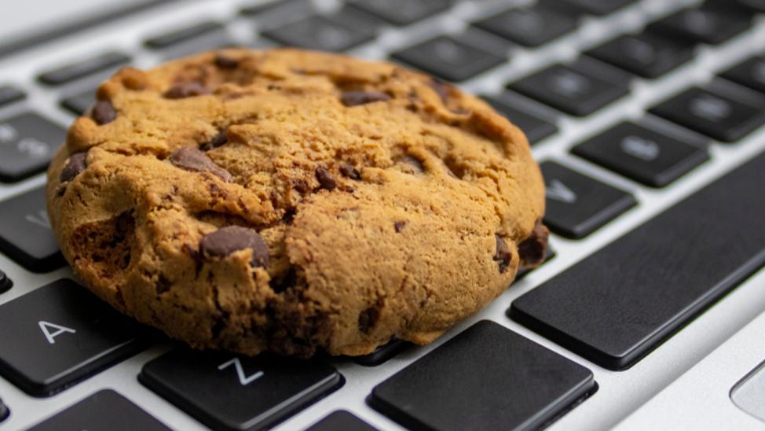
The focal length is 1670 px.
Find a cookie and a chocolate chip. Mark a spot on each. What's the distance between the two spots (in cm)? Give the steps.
Cookie: at (292, 202), depth ≈ 18.6 cm
Chocolate chip: at (235, 244), depth ≈ 17.8 cm
Gap in the image plane ≈ 0.7 cm
Depth gap = 18.6 - 17.8 = 0.8 cm
Total distance = √(gap in the image plane² + depth gap²) = √(0.7² + 0.8²) = 1.1 cm
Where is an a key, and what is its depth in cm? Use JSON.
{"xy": [50, 337], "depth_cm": 18.4}
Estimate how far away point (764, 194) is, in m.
0.226
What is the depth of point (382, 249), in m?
0.181
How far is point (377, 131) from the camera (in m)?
0.198
